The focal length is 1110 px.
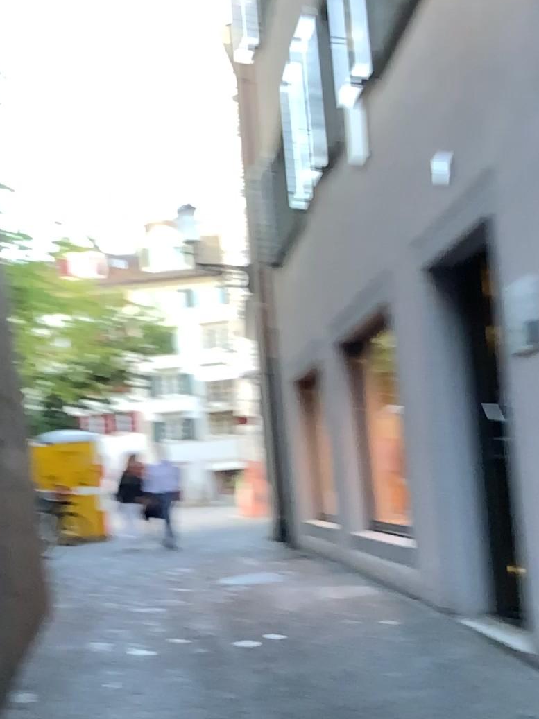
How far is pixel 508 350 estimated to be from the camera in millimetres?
4231

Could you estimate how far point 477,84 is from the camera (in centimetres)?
459

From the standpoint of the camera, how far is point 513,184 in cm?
432

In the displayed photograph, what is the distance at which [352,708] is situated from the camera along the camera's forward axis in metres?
4.60

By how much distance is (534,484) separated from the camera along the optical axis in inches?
162

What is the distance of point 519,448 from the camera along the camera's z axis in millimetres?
4200
